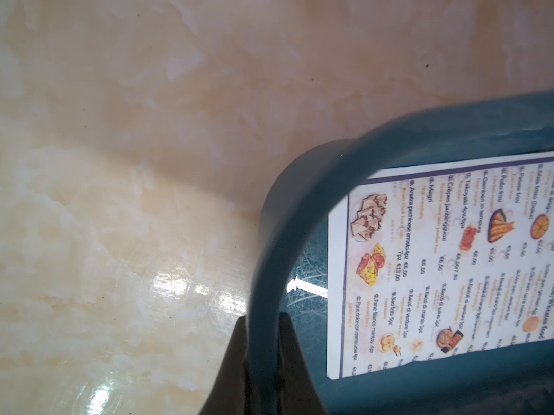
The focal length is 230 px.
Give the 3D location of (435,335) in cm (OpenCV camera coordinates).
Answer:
(11.0, 8.4, 17.7)

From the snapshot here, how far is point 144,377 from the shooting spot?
0.513 feet

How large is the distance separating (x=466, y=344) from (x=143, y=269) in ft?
0.757

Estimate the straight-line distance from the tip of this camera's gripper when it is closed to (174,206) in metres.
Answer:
0.081

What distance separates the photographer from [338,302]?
159 millimetres

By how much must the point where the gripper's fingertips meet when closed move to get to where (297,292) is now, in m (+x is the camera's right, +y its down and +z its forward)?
(0.021, 0.004, 0.058)

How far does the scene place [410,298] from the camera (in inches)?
6.51

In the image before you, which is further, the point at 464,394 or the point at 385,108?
the point at 464,394

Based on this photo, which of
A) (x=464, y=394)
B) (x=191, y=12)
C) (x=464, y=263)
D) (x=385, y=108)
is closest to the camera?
(x=191, y=12)

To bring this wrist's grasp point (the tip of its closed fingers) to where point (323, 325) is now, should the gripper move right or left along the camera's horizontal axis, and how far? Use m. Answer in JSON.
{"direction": "right", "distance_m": 0.039}

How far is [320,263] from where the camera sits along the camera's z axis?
15.1 cm

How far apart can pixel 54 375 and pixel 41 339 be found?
0.026 meters

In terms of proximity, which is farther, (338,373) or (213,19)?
(338,373)

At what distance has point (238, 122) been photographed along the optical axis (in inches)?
5.13

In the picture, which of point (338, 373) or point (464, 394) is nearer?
point (338, 373)

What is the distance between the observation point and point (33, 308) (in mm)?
132

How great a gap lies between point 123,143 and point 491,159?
212 millimetres

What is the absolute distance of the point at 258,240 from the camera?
0.147 m

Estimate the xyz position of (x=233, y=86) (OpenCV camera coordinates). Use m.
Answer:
(-0.025, -0.063, 0.125)

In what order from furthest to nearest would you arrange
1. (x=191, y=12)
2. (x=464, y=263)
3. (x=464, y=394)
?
(x=464, y=394) → (x=464, y=263) → (x=191, y=12)

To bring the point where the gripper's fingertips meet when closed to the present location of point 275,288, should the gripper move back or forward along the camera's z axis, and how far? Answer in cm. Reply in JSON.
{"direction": "back", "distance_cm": 3.0}

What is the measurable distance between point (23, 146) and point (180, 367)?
0.158m

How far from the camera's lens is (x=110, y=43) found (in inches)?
4.32

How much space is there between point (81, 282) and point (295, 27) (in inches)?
7.35

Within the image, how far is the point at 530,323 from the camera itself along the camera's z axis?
18.9 centimetres

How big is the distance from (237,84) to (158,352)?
0.554ft

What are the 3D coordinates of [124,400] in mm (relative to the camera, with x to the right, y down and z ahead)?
(-107, 126, 158)
